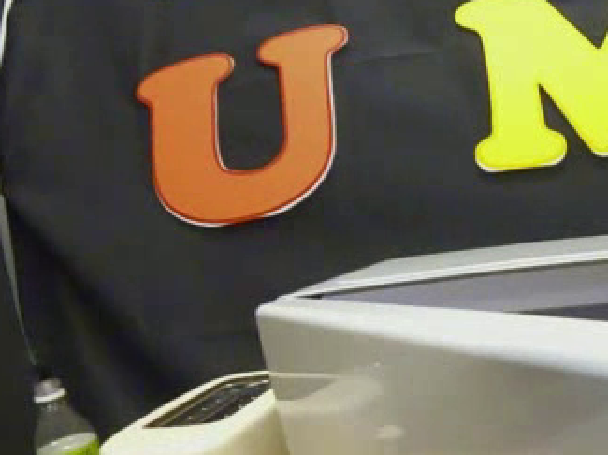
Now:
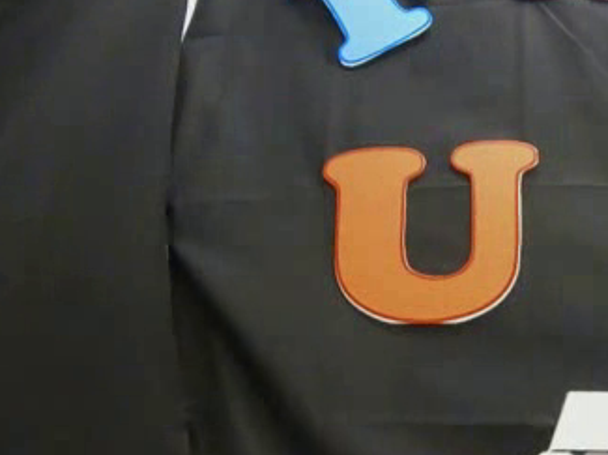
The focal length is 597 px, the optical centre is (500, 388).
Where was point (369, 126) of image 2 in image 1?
[180, 42]
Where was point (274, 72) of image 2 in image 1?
[91, 14]
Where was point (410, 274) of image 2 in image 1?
[226, 173]
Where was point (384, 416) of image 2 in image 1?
[219, 326]
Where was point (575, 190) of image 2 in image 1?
[391, 61]
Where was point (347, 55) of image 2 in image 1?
out of view
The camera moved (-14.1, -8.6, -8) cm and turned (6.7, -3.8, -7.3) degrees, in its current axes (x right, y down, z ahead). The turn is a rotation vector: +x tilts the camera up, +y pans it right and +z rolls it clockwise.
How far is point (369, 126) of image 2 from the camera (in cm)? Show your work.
In image 1: (180, 42)
Lens distortion: too large to triangulate
Depth ≈ 76.6 cm
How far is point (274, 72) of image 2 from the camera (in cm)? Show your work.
In image 1: (91, 14)
Lens distortion: too large to triangulate
Depth ≈ 74.9 cm
